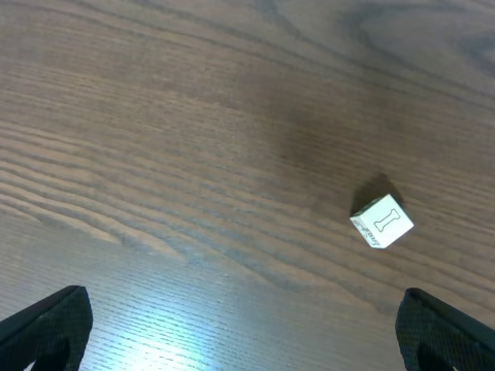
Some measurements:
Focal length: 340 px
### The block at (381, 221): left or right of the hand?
Right.

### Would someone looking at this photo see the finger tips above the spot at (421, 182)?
No.

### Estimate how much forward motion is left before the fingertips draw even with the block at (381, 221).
Around 5.7 inches.

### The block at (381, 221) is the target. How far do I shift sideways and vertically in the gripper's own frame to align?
4.2 inches to the right, 2.5 inches down.

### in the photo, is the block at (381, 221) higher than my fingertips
Yes.

